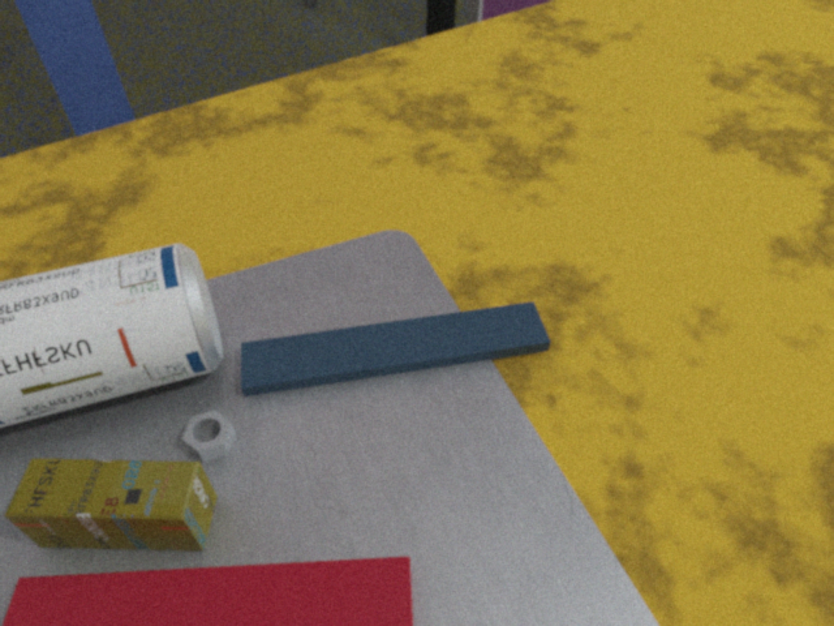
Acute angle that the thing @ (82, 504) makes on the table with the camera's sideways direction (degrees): 1
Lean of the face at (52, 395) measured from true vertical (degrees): 1
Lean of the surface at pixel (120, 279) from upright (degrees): 83
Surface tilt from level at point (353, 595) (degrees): 0
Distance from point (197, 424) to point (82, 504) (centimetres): 5.0
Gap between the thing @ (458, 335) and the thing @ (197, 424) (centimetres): 1.4
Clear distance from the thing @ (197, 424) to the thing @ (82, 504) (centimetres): 1.4
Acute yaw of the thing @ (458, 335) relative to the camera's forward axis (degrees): 80
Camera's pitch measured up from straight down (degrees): 42
